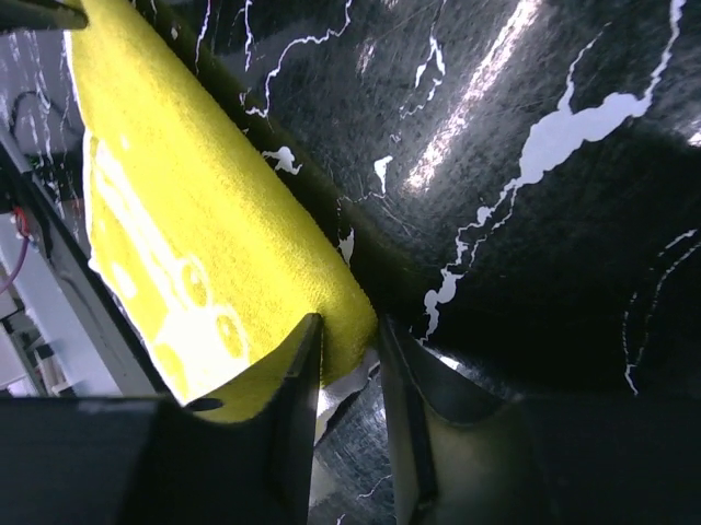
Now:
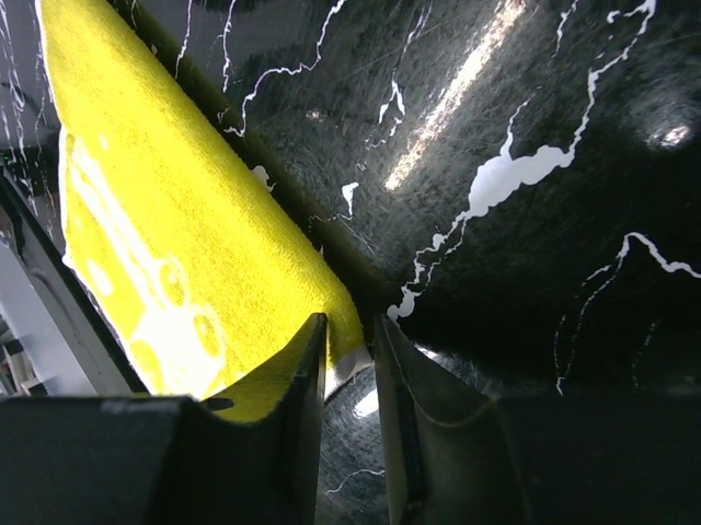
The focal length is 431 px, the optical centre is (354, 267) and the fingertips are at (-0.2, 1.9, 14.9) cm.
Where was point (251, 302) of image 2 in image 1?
[271, 302]
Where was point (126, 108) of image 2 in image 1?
[141, 105]
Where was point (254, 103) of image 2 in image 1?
[278, 79]
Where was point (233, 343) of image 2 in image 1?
[256, 345]
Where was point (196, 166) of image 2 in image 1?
[209, 161]
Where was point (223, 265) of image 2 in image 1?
[243, 263]
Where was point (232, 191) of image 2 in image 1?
[246, 187]
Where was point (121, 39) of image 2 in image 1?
[138, 35]
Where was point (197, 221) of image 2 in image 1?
[215, 218]
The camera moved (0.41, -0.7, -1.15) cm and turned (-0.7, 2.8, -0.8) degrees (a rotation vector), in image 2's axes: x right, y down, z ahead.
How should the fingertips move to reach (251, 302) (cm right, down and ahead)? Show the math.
Match in image 1: (271, 302)
Lens distortion: small
With the camera's turn undone = (271, 302) rotated by (0.7, -2.8, 0.8) degrees = (249, 296)
Shift in y = 296 - 302 = -6 px, too small to triangulate
Depth by eye ~ 18.9 cm
Right of the camera = (x - centre x) * depth / focal length = (251 - 354) * 18.9 / 431 = -4.5 cm
Down from the camera = (y - centre y) * depth / focal length = (302 - 267) * 18.9 / 431 = 1.5 cm
From the fingertips = (right, down, depth) - fingertips = (-4.5, 1.5, 18.9) - (-0.2, 1.9, 14.9) = (-4.3, -0.4, 4.0) cm
Between the fingers? no
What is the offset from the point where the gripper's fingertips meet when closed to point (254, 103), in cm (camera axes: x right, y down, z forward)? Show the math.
Match in image 1: (278, 79)
Lens distortion: small
With the camera's turn undone = (278, 79) rotated by (0.7, -2.8, 0.8) degrees = (258, 70)
Shift in y = 70 - 103 = -33 px
Pixels from centre = 70 - 267 = -197 px
Depth = (focal length * move down - pixels from centre * move ahead) / shift = (431 * (-0.7) - (-197) * (-1.15)) / (-33) = (-301.7 - 226.55) / (-33) = -528.25 / (-33) = 16.0 cm
Right of the camera = (x - centre x) * depth / focal length = (254 - 354) * 16.0 / 431 = -3.7 cm
Down from the camera = (y - centre y) * depth / focal length = (103 - 267) * 16.0 / 431 = -6.1 cm
From the fingertips = (right, down, depth) - fingertips = (-3.7, -6.1, 16.0) - (-0.2, 1.9, 14.9) = (-3.5, -8.0, 1.1) cm
Between the fingers? no
